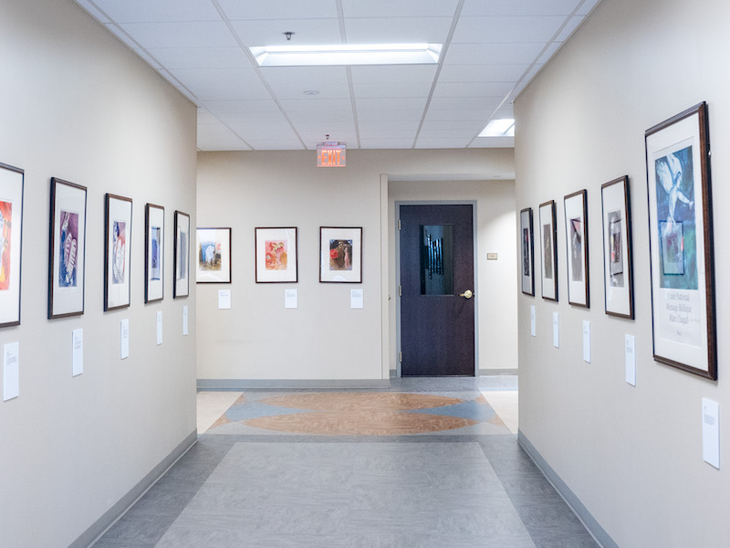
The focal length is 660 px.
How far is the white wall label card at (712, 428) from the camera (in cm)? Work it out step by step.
Edge pixels: (709, 398), (710, 466)
True span ≈ 23.0 cm
Span in pixels = √((710 − 709)² + (466 − 398)²) = 68 px
Distance from the camera = focal length × true span / span in pixels = 660 × 23.0 / 68 = 223.2 cm
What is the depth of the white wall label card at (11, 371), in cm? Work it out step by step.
Edge pixels: (10, 342), (10, 399)
True span ≈ 23.3 cm
Span in pixels = 399 − 342 = 57 px
Distance from the camera = focal length × true span / span in pixels = 660 × 23.3 / 57 = 269.8 cm
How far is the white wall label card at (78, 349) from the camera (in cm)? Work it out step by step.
Edge pixels: (77, 328), (77, 376)
True span ≈ 23.5 cm
Span in pixels = 376 − 328 = 48 px
Distance from the camera = focal length × true span / span in pixels = 660 × 23.5 / 48 = 323.1 cm
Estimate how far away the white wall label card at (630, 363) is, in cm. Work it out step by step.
Edge pixels: (630, 334), (630, 384)
True span ≈ 22.8 cm
Span in pixels = 384 − 334 = 50 px
Distance from the camera = focal length × true span / span in pixels = 660 × 22.8 / 50 = 301.0 cm
